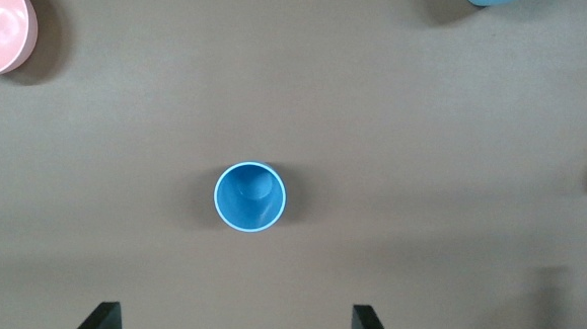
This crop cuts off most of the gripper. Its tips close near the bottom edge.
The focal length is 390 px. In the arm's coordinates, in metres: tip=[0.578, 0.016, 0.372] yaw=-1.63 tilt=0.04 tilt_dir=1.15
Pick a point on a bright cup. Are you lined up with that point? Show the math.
Bright cup: at (248, 190)
Where the gripper would land: (266, 187)
Error right in the picture ~ -0.024 m
Error up in the picture ~ -0.004 m
Picture right, in the arm's axes = (cos(yaw), sin(yaw)) = (cos(-1.63), sin(-1.63)) = (-0.059, -0.998)
Picture up, in the arm's axes = (-sin(yaw), cos(yaw)) = (0.998, -0.059)
Move = error right * picture right + error up * picture up = -0.024 * (-0.059, -0.998) + (-0.004) * (0.998, -0.059) = (-0.003, 0.024) m
Goal = tip + move = (0.578, 0.016) + (-0.003, 0.024) = (0.575, 0.040) m
Length of the move = sqrt((-0.003)**2 + 0.024**2) = 0.024 m
Lined up (within 0.02 m)? 0.024 >= 0.02, so no
